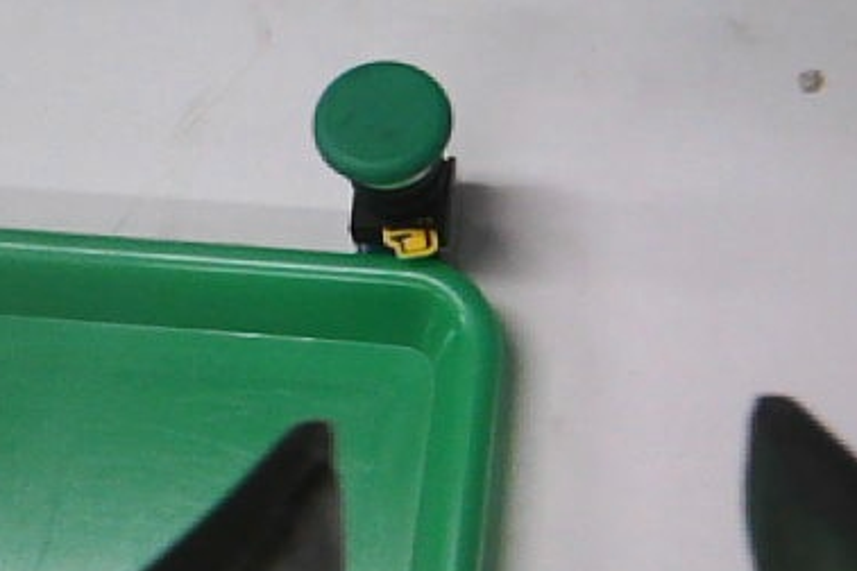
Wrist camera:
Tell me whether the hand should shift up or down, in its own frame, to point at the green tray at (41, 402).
down
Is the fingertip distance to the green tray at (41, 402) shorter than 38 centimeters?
yep
